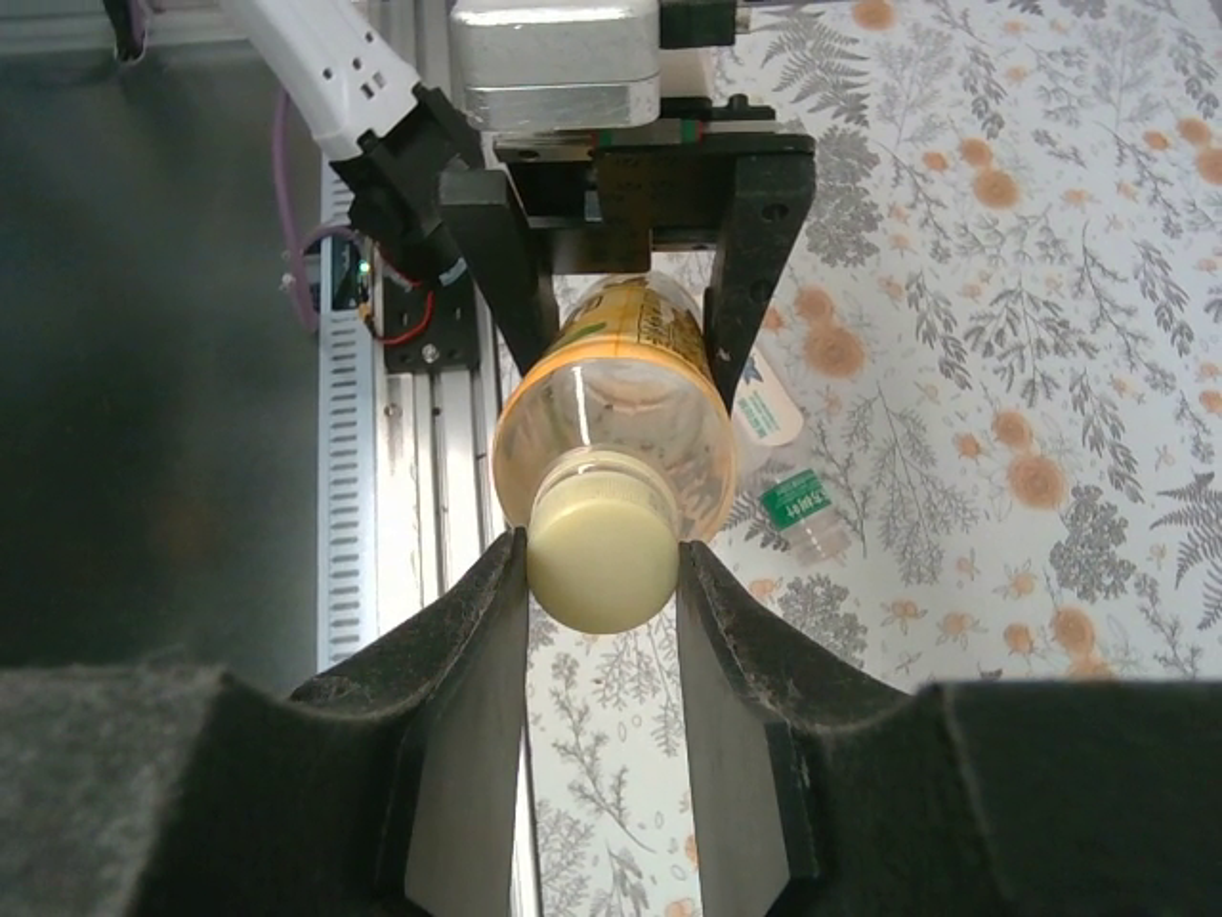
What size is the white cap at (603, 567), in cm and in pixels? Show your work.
Real size ≈ 3.3 cm
Edges: (603, 463), (603, 633)
Size in the image = 633 - 463 = 170 px
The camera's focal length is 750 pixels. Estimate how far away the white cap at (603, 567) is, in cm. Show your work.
Distance from the camera = focal length · real size / size in the image = 750 · 3.3 / 170 = 14.6 cm
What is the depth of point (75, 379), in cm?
55.4
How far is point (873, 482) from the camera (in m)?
0.54
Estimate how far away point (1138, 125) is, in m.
0.66
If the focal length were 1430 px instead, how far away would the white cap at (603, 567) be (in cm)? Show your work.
Distance from the camera = focal length · real size / size in the image = 1430 · 3.3 / 170 = 27.8 cm
